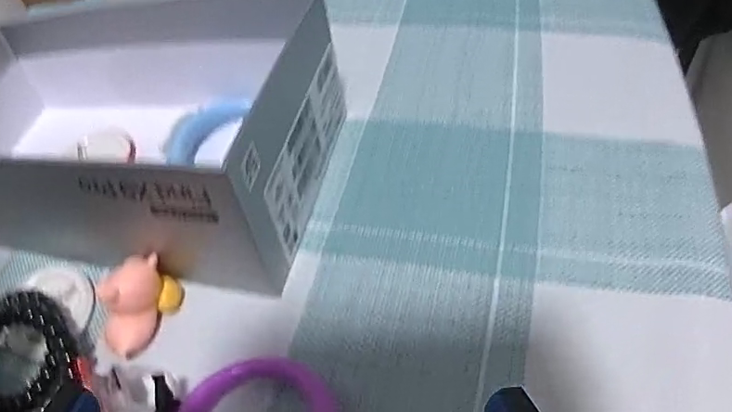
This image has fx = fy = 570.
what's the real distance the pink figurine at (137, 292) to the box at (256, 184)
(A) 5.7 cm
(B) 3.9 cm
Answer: (A)
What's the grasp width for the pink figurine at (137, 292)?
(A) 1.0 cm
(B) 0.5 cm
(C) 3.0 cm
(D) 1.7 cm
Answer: (C)
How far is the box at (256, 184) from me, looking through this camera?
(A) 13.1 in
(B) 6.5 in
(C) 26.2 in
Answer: (B)
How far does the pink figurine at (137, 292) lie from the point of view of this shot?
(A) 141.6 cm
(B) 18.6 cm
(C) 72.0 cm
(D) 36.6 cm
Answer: (B)
